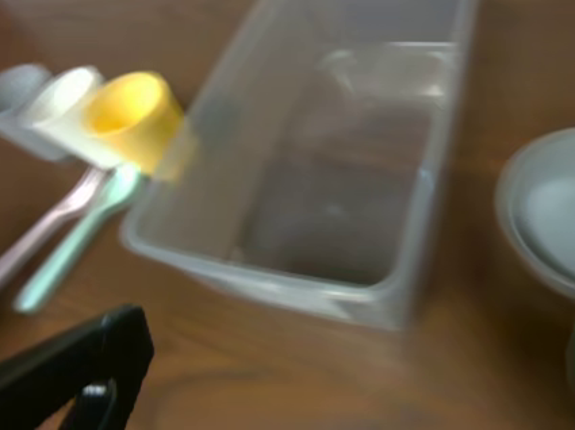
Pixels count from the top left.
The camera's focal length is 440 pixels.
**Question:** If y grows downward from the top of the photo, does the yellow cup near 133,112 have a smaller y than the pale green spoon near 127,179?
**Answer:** yes

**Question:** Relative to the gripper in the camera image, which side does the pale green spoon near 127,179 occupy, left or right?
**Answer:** left

